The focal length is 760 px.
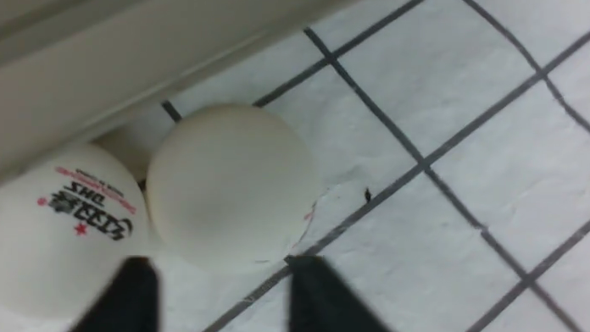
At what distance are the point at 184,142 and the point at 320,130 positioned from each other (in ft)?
0.175

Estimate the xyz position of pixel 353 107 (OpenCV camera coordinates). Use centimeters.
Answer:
(1.6, -1.6, 21.7)

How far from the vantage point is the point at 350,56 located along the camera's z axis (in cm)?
22.2

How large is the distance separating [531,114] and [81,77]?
6.27 inches

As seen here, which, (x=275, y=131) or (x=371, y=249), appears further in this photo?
(x=371, y=249)

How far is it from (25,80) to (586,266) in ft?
0.548

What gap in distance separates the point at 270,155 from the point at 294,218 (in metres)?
0.015

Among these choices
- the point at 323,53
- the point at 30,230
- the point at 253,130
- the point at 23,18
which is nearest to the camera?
the point at 30,230

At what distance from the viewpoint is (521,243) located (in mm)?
215

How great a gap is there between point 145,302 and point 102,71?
3.3cm

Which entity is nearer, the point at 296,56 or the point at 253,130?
the point at 253,130

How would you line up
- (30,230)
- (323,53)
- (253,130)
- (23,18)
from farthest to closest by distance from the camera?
(323,53), (23,18), (253,130), (30,230)

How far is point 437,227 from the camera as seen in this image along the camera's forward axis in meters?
0.210

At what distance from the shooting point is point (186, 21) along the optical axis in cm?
11.1

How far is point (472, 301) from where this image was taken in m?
0.206

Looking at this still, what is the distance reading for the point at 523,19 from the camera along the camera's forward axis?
9.52 inches

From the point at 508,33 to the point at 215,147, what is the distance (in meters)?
0.114

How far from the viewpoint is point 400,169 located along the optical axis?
214mm

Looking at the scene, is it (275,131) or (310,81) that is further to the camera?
(310,81)

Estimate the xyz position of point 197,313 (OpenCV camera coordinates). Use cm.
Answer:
(-2.4, 3.6, 18.7)

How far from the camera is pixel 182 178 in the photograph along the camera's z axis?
0.166 m

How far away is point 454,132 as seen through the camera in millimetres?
222

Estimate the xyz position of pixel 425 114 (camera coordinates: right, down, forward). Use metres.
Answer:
(0.037, -0.015, 0.221)
